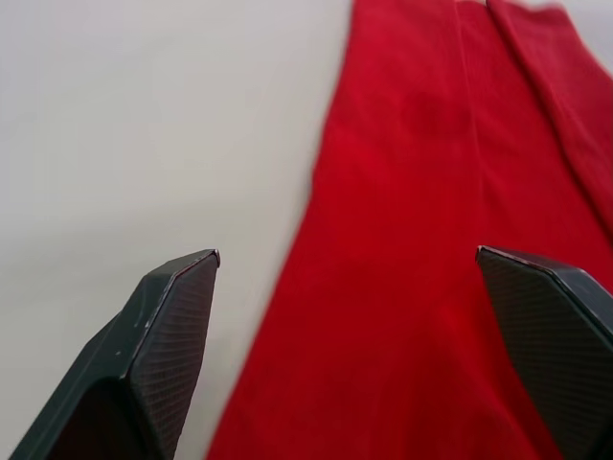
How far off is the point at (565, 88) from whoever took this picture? 24.1 centimetres
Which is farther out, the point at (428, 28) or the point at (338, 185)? The point at (428, 28)
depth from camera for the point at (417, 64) 24.8 centimetres
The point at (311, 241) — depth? 14.8 centimetres
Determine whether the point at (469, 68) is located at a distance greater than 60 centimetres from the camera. No
